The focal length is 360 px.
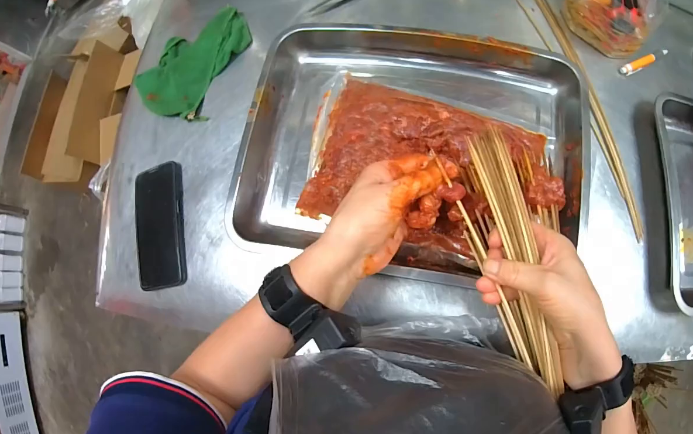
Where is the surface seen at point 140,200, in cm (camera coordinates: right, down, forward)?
(-30.3, -3.1, 46.9)

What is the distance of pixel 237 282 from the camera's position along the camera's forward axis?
0.43 metres

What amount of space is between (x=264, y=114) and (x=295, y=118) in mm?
44

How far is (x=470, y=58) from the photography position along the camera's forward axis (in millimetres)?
394

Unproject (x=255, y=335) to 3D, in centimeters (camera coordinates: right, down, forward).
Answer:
(-7.7, 9.6, 28.1)

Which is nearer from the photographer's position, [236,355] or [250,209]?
[236,355]

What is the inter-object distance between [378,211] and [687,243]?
0.43 meters

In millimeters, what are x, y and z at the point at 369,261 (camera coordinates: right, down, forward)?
(18, 35, 284)

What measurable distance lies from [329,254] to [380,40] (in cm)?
30.6

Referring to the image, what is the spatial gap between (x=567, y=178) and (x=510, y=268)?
0.17m

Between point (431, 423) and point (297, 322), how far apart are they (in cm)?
13.6

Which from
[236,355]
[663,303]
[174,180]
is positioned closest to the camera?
[236,355]

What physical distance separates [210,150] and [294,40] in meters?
0.18

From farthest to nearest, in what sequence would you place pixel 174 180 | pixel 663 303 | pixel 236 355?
1. pixel 174 180
2. pixel 663 303
3. pixel 236 355

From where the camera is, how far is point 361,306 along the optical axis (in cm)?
38.9

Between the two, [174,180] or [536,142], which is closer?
[536,142]

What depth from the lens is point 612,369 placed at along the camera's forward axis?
20.9cm

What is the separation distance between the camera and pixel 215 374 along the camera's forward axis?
26.9 centimetres

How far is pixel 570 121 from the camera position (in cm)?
35.8

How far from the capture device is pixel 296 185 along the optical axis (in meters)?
0.44

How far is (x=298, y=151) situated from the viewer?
44.2 centimetres

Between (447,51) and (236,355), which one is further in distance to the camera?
(447,51)

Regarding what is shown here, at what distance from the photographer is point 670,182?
30.3cm
